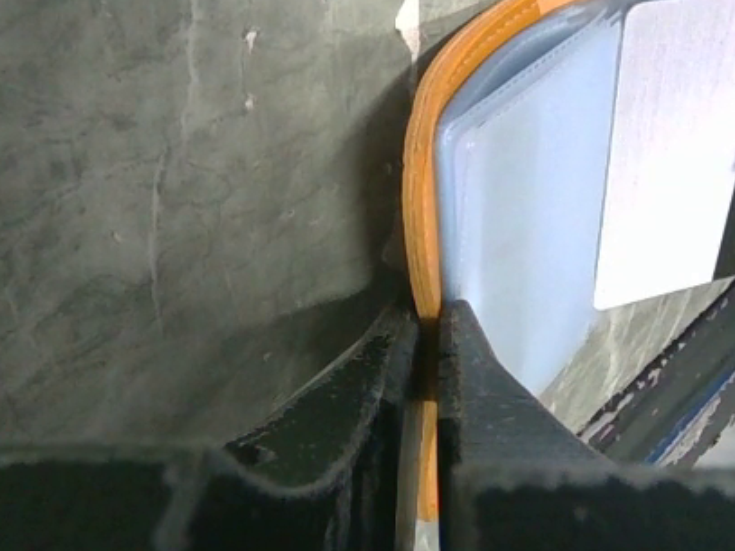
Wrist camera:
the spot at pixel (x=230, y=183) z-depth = 11.6 centimeters
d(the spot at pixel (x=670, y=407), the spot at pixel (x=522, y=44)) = 24.0 centimeters
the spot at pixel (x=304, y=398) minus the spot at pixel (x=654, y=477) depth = 6.5 centimeters
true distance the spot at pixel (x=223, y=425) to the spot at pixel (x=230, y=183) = 4.4 centimeters
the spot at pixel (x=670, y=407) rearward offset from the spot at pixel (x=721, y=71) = 17.0 centimeters
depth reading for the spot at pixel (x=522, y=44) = 14.0 centimeters
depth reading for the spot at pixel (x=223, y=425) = 13.7 centimeters
